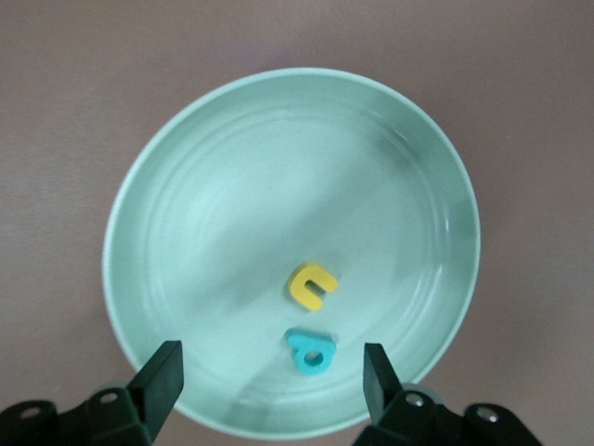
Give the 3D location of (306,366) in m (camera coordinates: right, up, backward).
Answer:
(0.004, -0.085, -0.215)

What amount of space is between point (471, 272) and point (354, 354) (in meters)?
0.086

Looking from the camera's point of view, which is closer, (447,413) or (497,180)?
(447,413)

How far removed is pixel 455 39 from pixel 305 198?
0.127 m

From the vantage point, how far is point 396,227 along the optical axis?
0.215 m

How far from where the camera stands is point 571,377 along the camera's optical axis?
28.0 centimetres

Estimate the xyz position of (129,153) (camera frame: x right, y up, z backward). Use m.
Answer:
(-0.086, 0.036, -0.182)

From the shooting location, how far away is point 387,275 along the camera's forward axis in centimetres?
22.1

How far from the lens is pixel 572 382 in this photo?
11.06 inches

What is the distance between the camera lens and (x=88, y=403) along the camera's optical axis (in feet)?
0.353

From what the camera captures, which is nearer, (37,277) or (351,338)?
(37,277)

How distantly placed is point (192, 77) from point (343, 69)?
8.1cm

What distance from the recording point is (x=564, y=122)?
0.763ft

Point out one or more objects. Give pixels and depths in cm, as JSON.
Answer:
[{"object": "green plate", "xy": [205, 195], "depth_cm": 18.8}]

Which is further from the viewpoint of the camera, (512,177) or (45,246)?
(512,177)

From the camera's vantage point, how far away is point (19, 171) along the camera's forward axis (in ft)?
0.567

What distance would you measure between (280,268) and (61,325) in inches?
4.78

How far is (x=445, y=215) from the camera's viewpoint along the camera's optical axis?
210 mm
